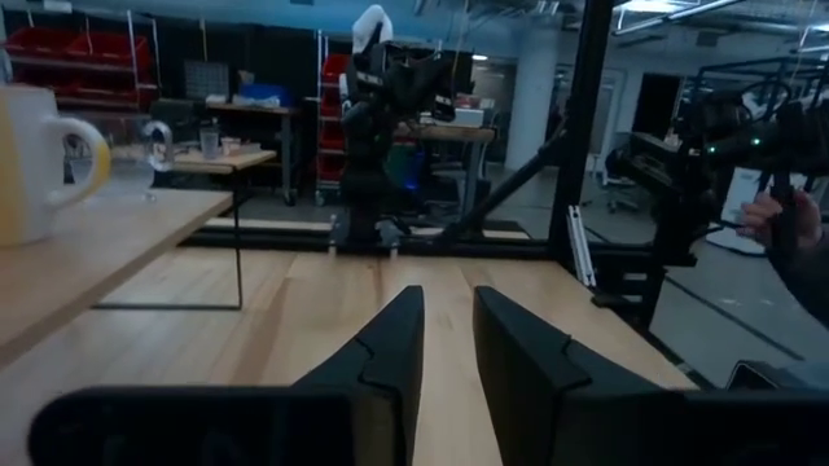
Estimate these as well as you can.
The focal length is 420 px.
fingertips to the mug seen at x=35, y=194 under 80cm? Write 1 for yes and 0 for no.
1

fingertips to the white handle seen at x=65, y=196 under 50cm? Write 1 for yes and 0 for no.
1

